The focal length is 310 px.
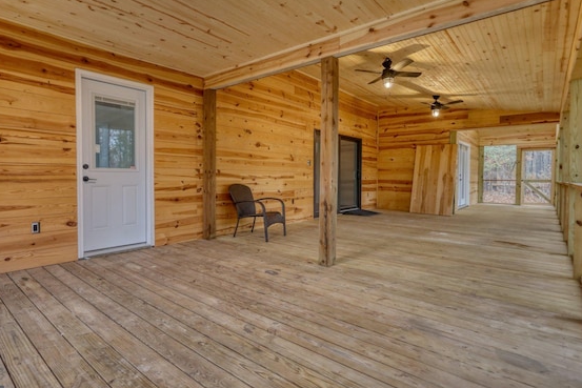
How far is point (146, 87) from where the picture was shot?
374 centimetres

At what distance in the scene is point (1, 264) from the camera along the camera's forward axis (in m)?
2.75

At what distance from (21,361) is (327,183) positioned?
8.58ft

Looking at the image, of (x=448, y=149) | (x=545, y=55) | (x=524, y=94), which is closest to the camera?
(x=545, y=55)

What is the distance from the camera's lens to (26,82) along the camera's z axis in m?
2.81

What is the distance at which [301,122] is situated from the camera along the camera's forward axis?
600cm

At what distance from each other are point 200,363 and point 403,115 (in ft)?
25.9

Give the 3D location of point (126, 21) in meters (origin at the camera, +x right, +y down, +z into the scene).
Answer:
(-1.53, -1.60, 2.69)

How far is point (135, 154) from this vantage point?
3.74m

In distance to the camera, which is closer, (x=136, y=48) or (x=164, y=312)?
(x=164, y=312)

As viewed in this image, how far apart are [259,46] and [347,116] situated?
4.20 m

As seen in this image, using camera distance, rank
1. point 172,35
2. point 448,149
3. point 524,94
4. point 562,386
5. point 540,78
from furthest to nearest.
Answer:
point 448,149, point 524,94, point 540,78, point 172,35, point 562,386

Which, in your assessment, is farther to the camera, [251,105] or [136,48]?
[251,105]

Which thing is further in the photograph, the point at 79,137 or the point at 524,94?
the point at 524,94

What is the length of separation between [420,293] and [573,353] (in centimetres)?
90

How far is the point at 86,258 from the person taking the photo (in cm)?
330

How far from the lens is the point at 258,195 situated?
206 inches

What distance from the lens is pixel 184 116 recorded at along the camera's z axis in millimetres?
4178

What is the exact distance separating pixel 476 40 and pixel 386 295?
313 cm

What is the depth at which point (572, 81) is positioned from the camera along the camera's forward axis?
2.94 metres

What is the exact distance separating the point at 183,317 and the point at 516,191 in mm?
12187

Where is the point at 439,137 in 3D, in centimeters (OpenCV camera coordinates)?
(360, -140, 765)

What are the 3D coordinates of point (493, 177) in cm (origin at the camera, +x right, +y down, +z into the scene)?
(802, -70, 1267)
